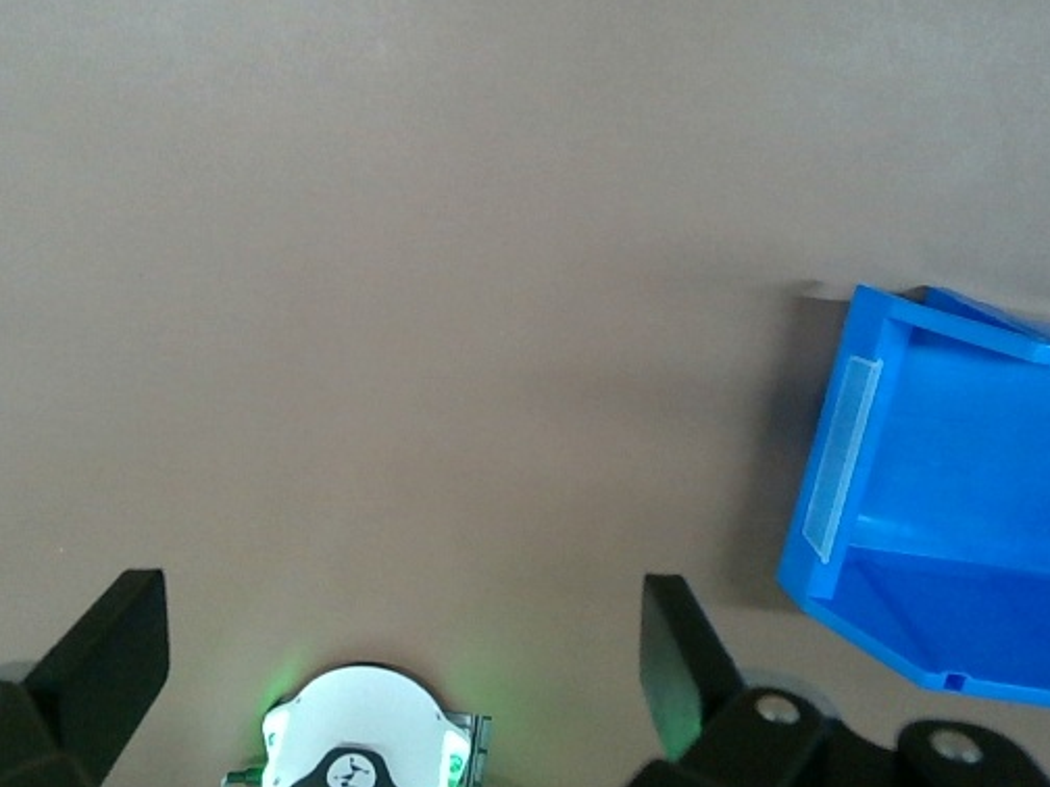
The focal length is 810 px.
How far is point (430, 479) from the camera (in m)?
0.660
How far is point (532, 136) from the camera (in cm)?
58.5
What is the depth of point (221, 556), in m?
0.693
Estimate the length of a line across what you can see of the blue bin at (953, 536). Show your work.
Physical span ≈ 24.1 cm
Edges: (941, 688), (995, 308)
Span in the image = sqrt((995 - 941)^2 + (688 - 308)^2) = 384 px
